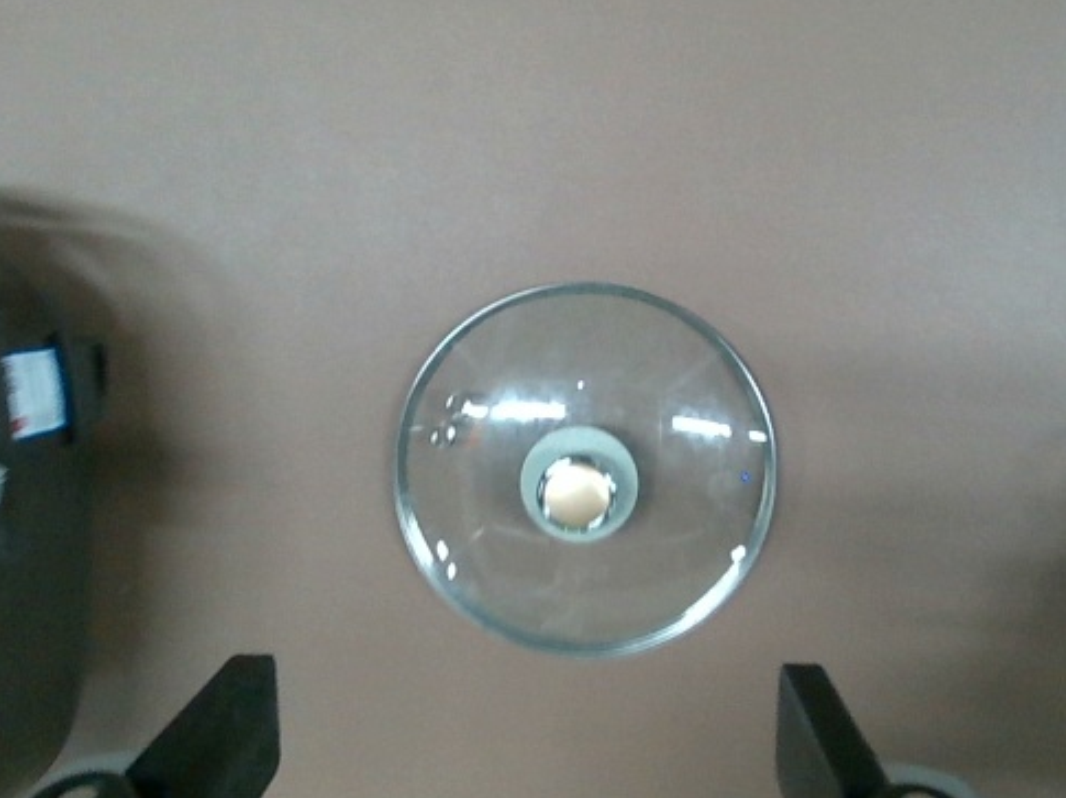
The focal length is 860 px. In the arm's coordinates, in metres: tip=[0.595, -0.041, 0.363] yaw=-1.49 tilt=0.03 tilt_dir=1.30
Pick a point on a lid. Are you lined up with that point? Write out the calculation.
Lid: at (587, 456)
Going straight down, the gripper lands at: (582, 448)
Error right in the picture: about 0.004 m
Error up in the picture: about -0.004 m
Picture right, in the arm's axes = (cos(yaw), sin(yaw)) = (cos(-1.49), sin(-1.49)) = (0.081, -0.997)
Picture up, in the arm's axes = (-sin(yaw), cos(yaw)) = (0.997, 0.081)
Move = error right * picture right + error up * picture up = 0.004 * (0.081, -0.997) + (-0.004) * (0.997, 0.081) = (-0.004, -0.004) m
Goal = tip + move = (0.595, -0.041) + (-0.004, -0.004) = (0.591, -0.045) m
Length of the move = sqrt((-0.004)^2 + (-0.004)^2) = 0.006 m
Lined up (within 0.02 m)? 0.006 < 0.02, so yes
